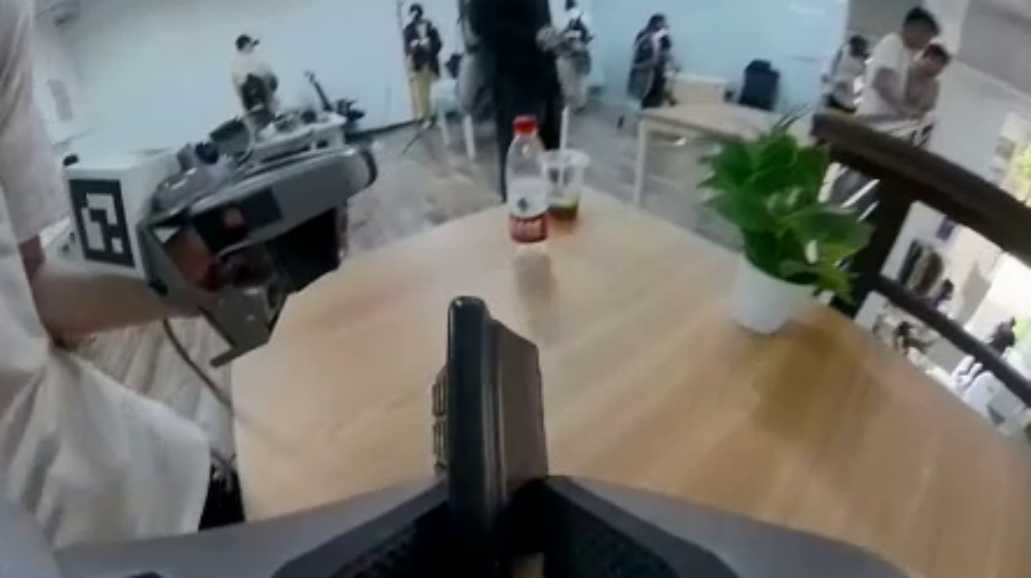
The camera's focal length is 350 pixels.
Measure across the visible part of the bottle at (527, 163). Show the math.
Actual size ≈ 20.0 cm
Edge pixels: (527, 115), (527, 250)
Apparent size = 250 − 115 = 135 px
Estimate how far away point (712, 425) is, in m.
0.334
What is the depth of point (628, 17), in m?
4.079
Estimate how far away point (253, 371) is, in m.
0.407
